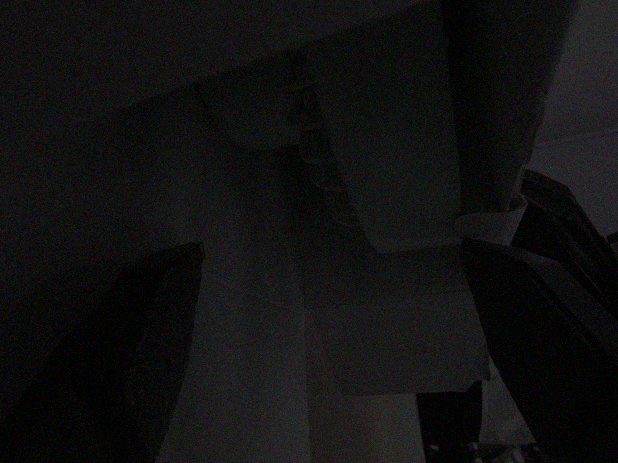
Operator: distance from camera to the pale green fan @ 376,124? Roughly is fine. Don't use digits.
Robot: seventy-six millimetres
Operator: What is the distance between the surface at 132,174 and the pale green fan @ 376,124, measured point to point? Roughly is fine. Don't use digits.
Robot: sixty millimetres
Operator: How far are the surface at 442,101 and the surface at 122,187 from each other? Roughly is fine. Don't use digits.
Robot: seventy-three millimetres
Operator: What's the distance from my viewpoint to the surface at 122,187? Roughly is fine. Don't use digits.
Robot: ninety millimetres
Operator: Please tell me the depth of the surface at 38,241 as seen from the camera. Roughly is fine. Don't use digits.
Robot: seventy-one millimetres
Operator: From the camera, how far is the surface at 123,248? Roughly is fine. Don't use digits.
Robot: eighty-eight millimetres
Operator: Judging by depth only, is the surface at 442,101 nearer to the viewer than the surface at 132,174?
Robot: yep
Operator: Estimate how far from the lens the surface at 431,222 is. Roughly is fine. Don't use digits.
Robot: one hundred millimetres
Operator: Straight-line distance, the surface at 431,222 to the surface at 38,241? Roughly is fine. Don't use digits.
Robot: eighty-eight millimetres
